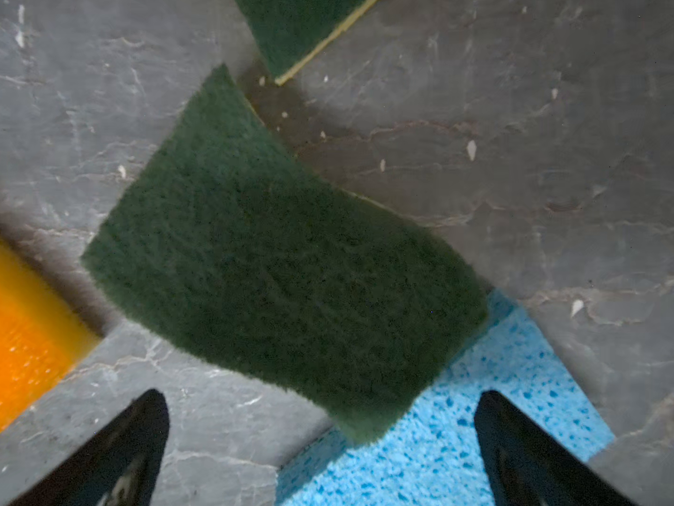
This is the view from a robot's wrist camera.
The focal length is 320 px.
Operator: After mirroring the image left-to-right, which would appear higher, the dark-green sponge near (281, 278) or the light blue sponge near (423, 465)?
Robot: The dark-green sponge.
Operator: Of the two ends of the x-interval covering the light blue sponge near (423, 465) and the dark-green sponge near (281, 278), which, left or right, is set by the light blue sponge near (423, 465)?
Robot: Right.
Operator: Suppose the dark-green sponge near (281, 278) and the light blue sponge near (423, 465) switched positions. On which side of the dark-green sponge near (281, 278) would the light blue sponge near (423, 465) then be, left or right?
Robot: Left.
